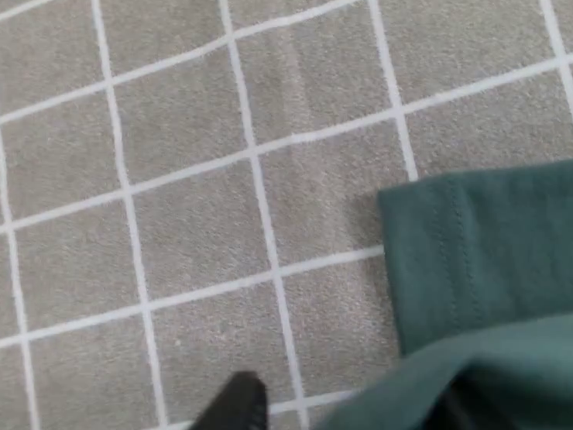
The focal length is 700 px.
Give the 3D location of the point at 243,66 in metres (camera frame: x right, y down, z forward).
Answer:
(-0.014, -0.048, 0.228)

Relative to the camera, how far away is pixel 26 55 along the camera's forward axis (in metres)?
0.262

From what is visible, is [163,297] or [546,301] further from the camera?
[163,297]

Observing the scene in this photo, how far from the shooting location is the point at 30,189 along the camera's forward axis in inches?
9.92

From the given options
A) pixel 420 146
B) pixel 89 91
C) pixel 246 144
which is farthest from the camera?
pixel 89 91

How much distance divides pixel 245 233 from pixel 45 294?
0.250 ft

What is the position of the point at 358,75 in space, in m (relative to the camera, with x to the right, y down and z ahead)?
(0.022, -0.042, 0.213)

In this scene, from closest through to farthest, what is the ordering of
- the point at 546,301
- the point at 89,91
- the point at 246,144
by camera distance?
the point at 546,301 < the point at 246,144 < the point at 89,91

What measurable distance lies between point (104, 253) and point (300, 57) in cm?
9.1

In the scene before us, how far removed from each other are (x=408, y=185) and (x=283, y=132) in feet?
0.145

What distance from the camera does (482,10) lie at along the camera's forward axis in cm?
20.1

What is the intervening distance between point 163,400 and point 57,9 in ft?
0.471

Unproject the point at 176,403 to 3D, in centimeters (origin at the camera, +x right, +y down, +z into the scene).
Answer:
(-3.4, 5.9, 21.9)

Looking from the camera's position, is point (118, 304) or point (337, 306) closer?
point (337, 306)

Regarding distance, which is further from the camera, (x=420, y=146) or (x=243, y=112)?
(x=243, y=112)

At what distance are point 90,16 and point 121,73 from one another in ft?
0.085

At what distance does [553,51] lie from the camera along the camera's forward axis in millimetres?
192

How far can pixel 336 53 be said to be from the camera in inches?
8.55

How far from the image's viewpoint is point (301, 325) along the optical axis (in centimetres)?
20.7

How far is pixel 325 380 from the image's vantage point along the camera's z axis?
0.663 feet

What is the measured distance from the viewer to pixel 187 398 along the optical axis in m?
0.218

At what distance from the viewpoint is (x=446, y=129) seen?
0.658 ft

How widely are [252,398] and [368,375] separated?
0.334 feet
